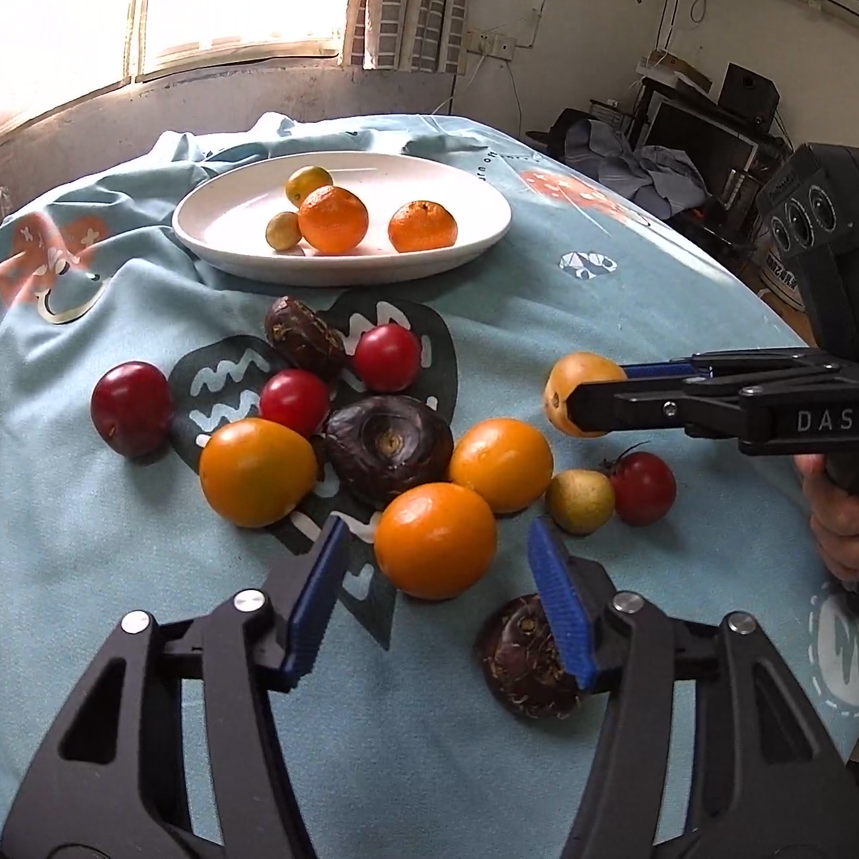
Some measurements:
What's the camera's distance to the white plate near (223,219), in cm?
26.0 centimetres
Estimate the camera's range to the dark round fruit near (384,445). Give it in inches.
5.7 inches
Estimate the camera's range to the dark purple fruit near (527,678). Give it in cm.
9.8 centimetres
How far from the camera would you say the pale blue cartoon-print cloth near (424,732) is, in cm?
10.0 centimetres
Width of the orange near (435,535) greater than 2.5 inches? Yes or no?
No
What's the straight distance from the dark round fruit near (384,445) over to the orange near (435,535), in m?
0.045 metres
